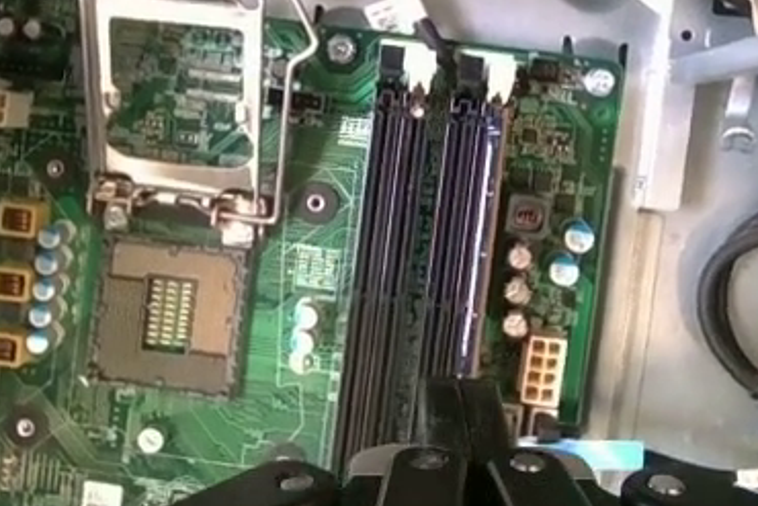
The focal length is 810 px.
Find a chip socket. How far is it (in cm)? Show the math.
Position in the image: (169, 298)
Edge pixels: (100, 308), (238, 325)
Apparent size = sqrt((238 - 100)^2 + (325 - 308)^2) = 139 px
Actual size ≈ 3.9 cm
Distance from the camera = focal length * actual size / apparent size = 810 * 3.9 / 139 = 22.7 cm
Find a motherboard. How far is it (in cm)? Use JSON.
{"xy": [105, 250], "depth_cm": 22.5}
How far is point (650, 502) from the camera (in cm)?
10.3
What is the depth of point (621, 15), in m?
0.23
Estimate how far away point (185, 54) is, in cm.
22.6
